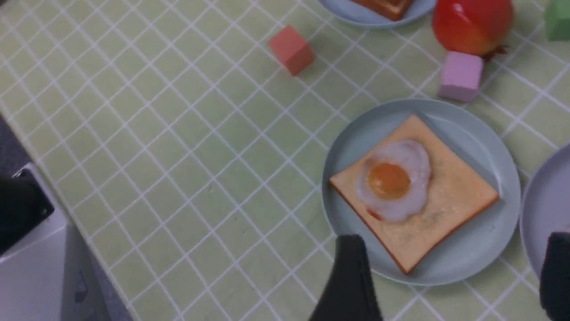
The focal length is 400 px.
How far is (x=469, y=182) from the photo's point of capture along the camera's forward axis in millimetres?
393

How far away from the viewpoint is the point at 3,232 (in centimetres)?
47.9

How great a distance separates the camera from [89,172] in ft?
1.717

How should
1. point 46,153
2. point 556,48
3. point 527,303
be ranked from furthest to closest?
point 46,153
point 556,48
point 527,303

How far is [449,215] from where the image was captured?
38.6cm

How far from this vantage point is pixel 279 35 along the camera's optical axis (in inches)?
18.98

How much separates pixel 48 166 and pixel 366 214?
1.393 feet

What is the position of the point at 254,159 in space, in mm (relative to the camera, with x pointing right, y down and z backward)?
(-46, -10, -476)

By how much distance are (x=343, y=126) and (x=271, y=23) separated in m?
0.184

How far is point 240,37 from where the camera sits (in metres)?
0.543

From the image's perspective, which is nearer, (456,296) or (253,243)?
(456,296)

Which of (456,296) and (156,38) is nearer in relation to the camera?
(456,296)

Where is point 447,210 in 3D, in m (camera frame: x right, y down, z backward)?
(0.148, 0.040, -0.388)

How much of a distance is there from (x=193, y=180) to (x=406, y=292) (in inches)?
10.63

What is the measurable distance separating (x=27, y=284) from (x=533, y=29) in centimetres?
65.6

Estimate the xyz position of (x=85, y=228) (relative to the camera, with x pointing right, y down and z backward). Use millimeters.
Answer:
(-253, 74, -495)

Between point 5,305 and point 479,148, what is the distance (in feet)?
1.877

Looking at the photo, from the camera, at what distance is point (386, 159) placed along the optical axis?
0.418m

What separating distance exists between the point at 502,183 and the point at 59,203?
0.514m

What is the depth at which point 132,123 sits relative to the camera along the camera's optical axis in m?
0.536

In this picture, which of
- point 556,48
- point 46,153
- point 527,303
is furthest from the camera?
point 46,153

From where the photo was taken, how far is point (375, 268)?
387 millimetres

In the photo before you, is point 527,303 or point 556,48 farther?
point 556,48
